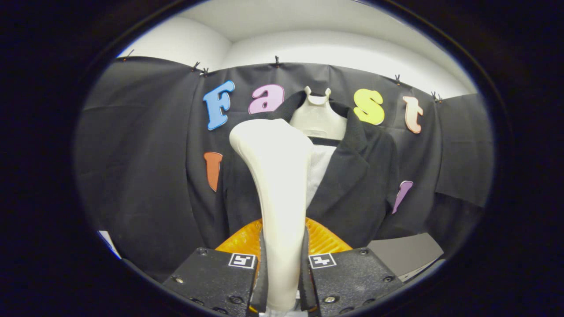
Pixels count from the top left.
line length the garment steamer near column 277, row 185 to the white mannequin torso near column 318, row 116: 9 inches.
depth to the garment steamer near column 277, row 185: 5 inches.
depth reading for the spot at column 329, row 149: 10 inches.
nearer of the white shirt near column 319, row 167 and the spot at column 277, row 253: The spot at column 277, row 253.
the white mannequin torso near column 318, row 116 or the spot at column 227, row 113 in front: The white mannequin torso near column 318, row 116.
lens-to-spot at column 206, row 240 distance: 33 inches.
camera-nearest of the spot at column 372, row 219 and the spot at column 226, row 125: The spot at column 372, row 219.
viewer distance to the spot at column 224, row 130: 30 inches.
